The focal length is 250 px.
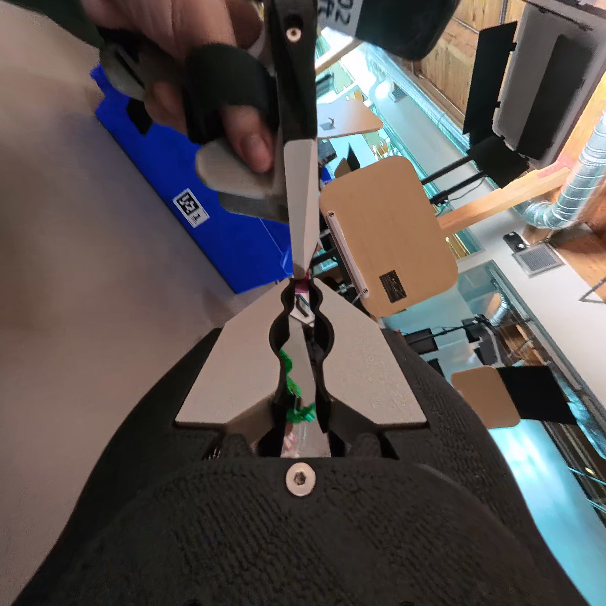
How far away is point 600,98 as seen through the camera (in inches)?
76.21

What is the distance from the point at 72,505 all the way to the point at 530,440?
4.101 meters

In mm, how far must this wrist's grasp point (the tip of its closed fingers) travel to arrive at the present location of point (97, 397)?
166

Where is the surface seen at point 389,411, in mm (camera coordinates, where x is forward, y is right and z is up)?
(67, 23, -28)

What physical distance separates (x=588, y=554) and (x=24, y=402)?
4354mm

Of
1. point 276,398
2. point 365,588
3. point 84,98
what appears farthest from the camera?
point 84,98

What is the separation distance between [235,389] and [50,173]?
27.0cm

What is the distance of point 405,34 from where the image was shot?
0.485ft

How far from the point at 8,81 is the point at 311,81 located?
28.6 centimetres

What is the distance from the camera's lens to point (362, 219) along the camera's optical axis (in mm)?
590

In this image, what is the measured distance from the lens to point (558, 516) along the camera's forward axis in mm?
2585

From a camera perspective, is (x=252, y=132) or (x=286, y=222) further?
(x=286, y=222)

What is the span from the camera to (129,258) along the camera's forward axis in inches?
9.76

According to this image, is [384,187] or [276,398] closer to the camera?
[276,398]

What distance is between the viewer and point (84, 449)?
161 millimetres

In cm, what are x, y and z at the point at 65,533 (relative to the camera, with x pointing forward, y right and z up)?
(4.7, -4.4, -4.2)

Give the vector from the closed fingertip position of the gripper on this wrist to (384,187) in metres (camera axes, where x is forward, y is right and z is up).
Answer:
(0.437, 0.189, 0.254)

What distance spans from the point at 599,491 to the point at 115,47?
18.113 ft

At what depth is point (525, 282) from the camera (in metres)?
3.372

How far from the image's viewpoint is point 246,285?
0.382m

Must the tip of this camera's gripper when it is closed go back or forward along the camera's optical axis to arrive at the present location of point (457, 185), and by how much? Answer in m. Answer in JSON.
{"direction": "forward", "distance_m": 0.588}

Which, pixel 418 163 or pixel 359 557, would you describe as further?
pixel 418 163

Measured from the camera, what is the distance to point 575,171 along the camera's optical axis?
2.081 meters

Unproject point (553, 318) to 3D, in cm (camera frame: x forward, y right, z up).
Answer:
(311.2, 306.6, -19.5)

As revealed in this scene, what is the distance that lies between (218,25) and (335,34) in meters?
7.061

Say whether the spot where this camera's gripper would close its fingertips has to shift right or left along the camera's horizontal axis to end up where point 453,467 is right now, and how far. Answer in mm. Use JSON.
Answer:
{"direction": "right", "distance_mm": 33}

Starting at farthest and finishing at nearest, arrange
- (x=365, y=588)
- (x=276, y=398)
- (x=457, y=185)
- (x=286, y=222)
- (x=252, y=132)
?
(x=457, y=185), (x=286, y=222), (x=252, y=132), (x=276, y=398), (x=365, y=588)
